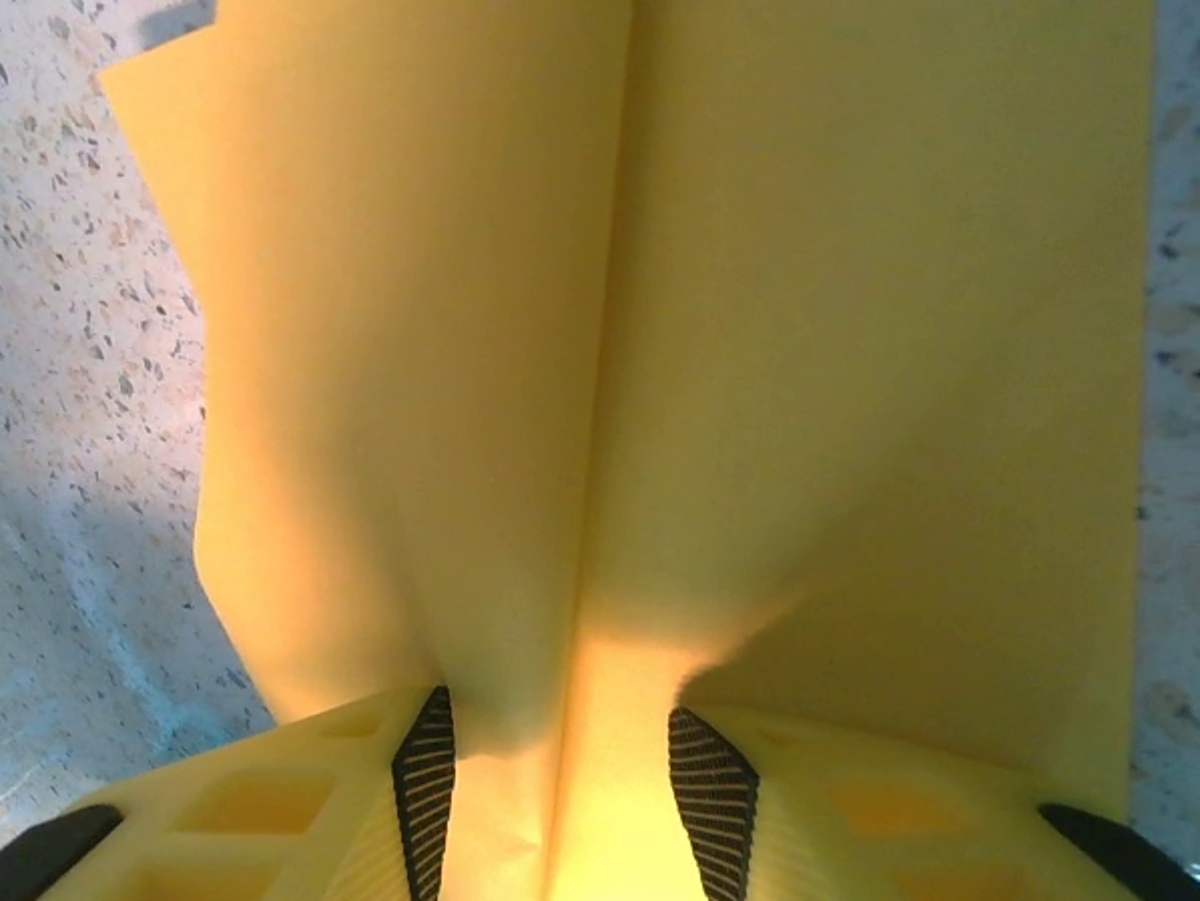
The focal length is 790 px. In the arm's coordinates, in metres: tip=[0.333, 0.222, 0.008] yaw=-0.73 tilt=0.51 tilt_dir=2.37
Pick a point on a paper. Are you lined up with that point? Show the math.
Paper: at (671, 299)
Spot straight below the gripper: (583, 716)
Gap right in the image ≈ 0.009 m
Gap up in the image ≈ 0.053 m
Image right, in the arm's axes = (cos(yaw), sin(yaw)) = (cos(-0.73), sin(-0.73)) = (0.745, -0.667)
Image up, in the arm's axes = (-sin(yaw), cos(yaw)) = (0.667, 0.745)
Move = gap right · image right + gap up · image up = 0.009 · (0.745, -0.667) + 0.053 · (0.667, 0.745) = (0.042, 0.033) m
New position = tip + move = (0.333, 0.222) + (0.042, 0.033) = (0.375, 0.255) m
Length of the move = √(0.042² + 0.033²) = 0.053 m
Lined up (within 0.02 m)? 0.053 ≥ 0.02, so no
